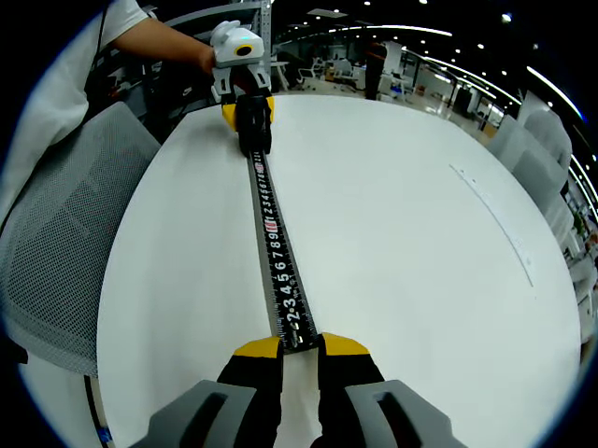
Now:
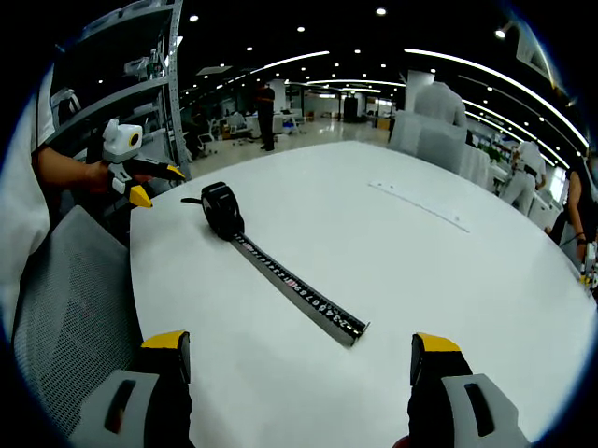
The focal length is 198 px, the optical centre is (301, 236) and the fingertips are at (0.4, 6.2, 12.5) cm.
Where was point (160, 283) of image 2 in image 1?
[163, 184]
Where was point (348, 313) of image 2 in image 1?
[309, 306]
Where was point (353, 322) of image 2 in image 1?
[305, 324]
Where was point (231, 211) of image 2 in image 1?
[260, 126]
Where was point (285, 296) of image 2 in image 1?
[256, 239]
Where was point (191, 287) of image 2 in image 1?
[182, 194]
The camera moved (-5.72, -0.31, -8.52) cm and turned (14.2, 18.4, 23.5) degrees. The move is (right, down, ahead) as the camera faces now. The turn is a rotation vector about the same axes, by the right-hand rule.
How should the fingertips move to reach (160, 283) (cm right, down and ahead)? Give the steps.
Match in image 1: (163, 184)
Lens distortion: too large to triangulate
Depth ~ 24.2 cm
Right of the camera ~ -21.7 cm
Down from the camera ~ 7.2 cm
Offset = (right, down, depth) - fingertips = (-21.7, 7.2, 24.2) - (0.4, 6.2, 12.5) = (-22.1, 1.0, 11.7) cm
Between the fingers? no
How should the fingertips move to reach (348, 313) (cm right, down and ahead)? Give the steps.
Match in image 1: (309, 306)
Lens distortion: small
Without the rotation = (309, 306) rotated by (-14.2, -18.4, -23.5) degrees = (286, 372)
Disparity in x = 286 - 348 = -62 px
Pixels from centre = 286 - 301 = -15 px
Depth = (focal length * move right - pixels from centre * move ahead) / disparity = (198 * (-5.72) - (-15) * (-8.52)) / (-62) = (-1132.56 - 127.8) / (-62) = -1260.36 / (-62) = 20.3 cm
Right of the camera ~ 5.2 cm
Down from the camera ~ 8.5 cm
Offset = (right, down, depth) - fingertips = (5.2, 8.5, 20.3) - (0.4, 6.2, 12.5) = (4.8, 2.3, 7.8) cm
Between the fingers? no
